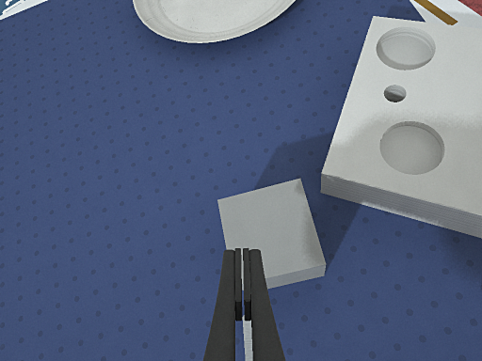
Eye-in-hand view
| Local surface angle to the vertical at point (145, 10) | 60 deg |
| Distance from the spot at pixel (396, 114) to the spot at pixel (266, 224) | 3.7 in |
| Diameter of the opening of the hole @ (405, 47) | 1.3 in |
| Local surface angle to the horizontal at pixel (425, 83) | 0 deg |
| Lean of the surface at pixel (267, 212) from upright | 90 deg |
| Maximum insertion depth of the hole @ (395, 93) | 0.6 in |
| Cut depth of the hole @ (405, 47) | 0.3 in |
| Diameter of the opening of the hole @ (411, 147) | 1.2 in |
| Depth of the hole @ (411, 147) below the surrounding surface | 0.2 in |
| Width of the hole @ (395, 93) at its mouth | 0.5 in |
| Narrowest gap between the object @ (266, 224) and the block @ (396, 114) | 0.5 in |
